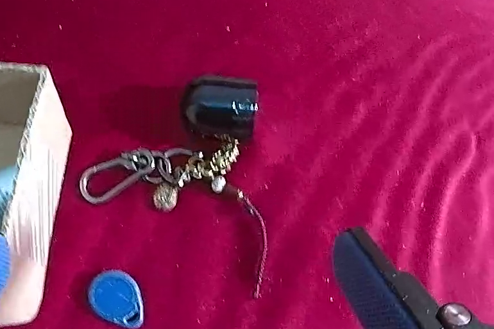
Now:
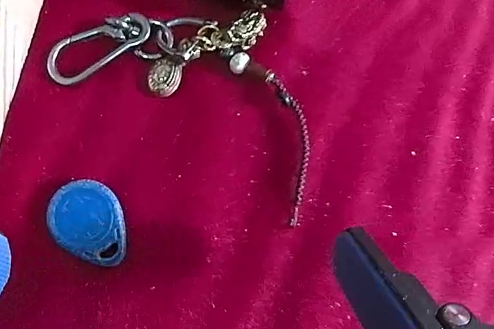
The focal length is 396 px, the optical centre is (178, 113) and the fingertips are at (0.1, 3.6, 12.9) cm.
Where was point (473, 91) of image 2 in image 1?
[406, 184]
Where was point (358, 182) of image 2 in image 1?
[303, 266]
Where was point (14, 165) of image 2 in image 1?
[61, 260]
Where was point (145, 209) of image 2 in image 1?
[156, 290]
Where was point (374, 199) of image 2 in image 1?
[315, 276]
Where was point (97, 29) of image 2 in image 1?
[114, 161]
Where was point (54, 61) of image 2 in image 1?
[84, 185]
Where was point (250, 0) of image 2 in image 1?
[226, 139]
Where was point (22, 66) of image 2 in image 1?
[61, 188]
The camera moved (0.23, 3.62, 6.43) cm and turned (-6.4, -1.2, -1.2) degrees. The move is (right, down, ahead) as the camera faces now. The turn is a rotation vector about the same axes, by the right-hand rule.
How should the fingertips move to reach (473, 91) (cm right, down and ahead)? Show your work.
Same point in image 1: (406, 184)
Lens distortion: too large to triangulate
Estimated depth ~ 16.1 cm
Right of the camera ~ 15.1 cm
Down from the camera ~ -1.1 cm
Offset = (right, down, depth) - fingertips = (15.1, -1.1, 16.1) - (0.1, 3.6, 12.9) = (15.0, -4.7, 3.2) cm
Between the fingers? no
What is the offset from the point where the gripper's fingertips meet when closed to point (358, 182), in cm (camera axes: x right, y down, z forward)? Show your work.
Same point in image 1: (303, 266)
Lens distortion: significant, but it mostly cancels in the depth
Without the rotation = (303, 266) rotated by (6.4, 1.2, 1.2) degrees = (305, 220)
Parallax in x = 305 - 358 = -53 px
Pixels from centre = 305 - 178 = 127 px
Depth = (focal length * move right - pixels from centre * move ahead) / parallax = (396 * 0.23 - 127 * 6.43) / (-53) = (91.08 - 816.61) / (-53) = -725.53 / (-53) = 13.7 cm
Right of the camera ~ 6.8 cm
Down from the camera ~ 2.6 cm
Offset = (right, down, depth) - fingertips = (6.8, 2.6, 13.7) - (0.1, 3.6, 12.9) = (6.7, -1.0, 0.8) cm
Between the fingers? no
